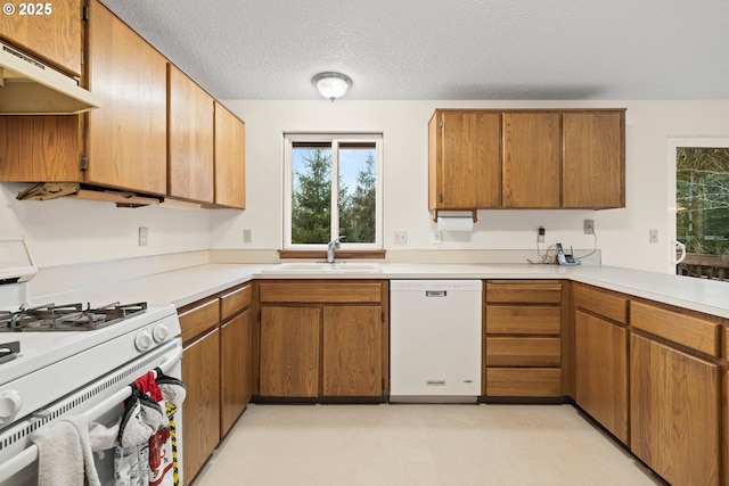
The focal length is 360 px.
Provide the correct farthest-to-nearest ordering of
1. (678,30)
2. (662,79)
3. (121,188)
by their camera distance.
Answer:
(662,79)
(678,30)
(121,188)

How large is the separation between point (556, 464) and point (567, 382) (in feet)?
2.26

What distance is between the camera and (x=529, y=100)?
3047 mm

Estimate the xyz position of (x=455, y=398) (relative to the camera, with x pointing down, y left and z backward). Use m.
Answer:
(1.06, -0.62, -2.45)

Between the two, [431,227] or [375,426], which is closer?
[375,426]

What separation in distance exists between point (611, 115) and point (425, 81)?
138cm

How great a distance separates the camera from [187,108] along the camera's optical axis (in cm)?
206

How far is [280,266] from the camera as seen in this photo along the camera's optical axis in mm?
2773

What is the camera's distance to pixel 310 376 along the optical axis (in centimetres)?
238

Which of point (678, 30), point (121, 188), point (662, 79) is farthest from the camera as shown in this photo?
point (662, 79)

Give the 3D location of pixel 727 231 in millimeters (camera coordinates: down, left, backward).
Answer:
(-95, -3026, -3012)

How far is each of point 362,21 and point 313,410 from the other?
236cm

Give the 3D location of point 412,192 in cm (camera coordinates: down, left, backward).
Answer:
(-43, -41, -308)

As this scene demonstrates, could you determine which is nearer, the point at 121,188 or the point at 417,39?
the point at 121,188

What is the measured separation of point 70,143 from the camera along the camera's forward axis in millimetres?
1358

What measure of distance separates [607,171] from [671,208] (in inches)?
35.4

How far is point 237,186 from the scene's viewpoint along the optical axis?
2.87 m

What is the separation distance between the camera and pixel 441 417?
2.28 metres

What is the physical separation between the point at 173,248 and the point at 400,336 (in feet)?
5.54

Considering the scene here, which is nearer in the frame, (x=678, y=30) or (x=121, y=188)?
(x=121, y=188)

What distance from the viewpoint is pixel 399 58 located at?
2.35 meters

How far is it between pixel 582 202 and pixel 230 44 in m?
2.64

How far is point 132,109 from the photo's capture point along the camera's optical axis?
161 cm
